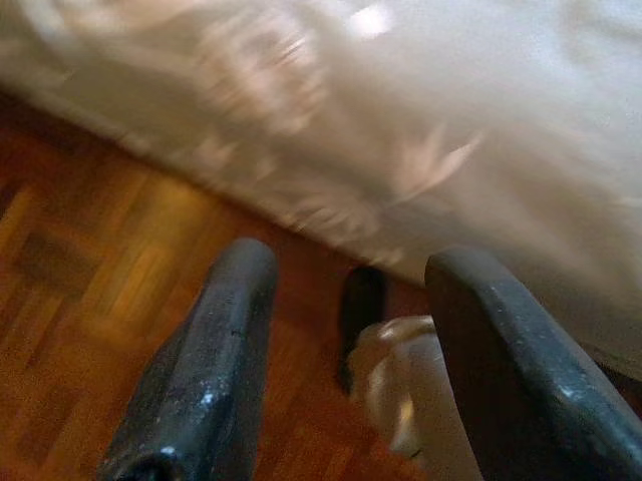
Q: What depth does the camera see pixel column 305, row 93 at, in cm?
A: 26.6 centimeters, roughly.
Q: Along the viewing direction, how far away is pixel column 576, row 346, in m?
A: Close to 0.065 meters.
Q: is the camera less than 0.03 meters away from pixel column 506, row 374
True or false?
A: False.
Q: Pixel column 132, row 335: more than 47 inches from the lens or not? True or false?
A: False.
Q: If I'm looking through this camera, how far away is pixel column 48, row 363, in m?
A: Maybe 0.693 meters.
